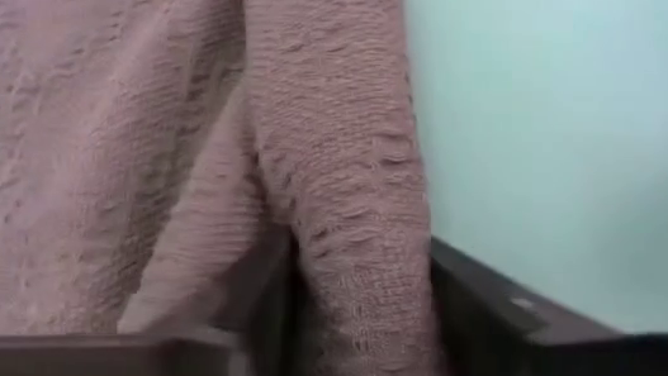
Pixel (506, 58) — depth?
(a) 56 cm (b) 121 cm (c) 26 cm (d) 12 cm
(d) 12 cm
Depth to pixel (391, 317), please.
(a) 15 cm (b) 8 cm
(b) 8 cm
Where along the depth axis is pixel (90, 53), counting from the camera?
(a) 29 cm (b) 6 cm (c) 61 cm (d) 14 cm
(d) 14 cm
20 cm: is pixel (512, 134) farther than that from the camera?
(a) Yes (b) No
(b) No
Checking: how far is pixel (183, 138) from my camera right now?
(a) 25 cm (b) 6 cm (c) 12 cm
(c) 12 cm
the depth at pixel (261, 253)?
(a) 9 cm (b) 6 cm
(a) 9 cm
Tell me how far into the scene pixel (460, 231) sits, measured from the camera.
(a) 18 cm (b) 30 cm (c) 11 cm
(c) 11 cm
